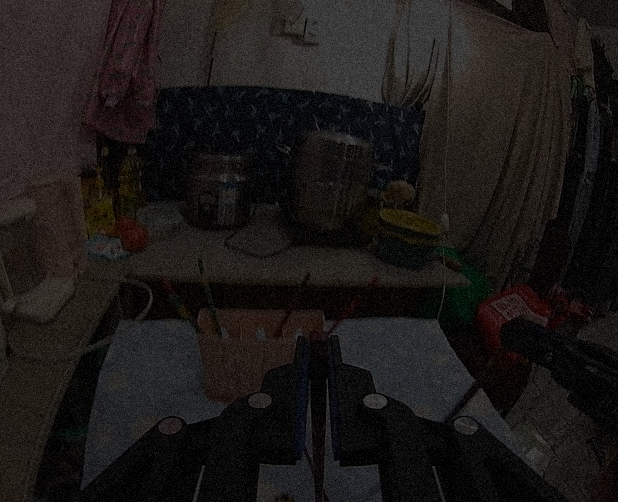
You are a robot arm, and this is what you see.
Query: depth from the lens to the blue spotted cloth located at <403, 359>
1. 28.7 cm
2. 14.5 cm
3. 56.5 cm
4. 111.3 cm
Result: 3. 56.5 cm
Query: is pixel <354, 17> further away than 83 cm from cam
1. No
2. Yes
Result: 2. Yes
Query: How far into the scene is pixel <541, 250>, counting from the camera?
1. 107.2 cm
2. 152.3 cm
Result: 1. 107.2 cm
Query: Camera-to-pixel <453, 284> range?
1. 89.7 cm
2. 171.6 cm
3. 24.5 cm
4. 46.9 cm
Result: 1. 89.7 cm
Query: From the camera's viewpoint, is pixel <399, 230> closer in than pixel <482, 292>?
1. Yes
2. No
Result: 1. Yes
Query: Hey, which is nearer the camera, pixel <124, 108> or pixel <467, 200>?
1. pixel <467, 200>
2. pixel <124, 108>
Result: 2. pixel <124, 108>
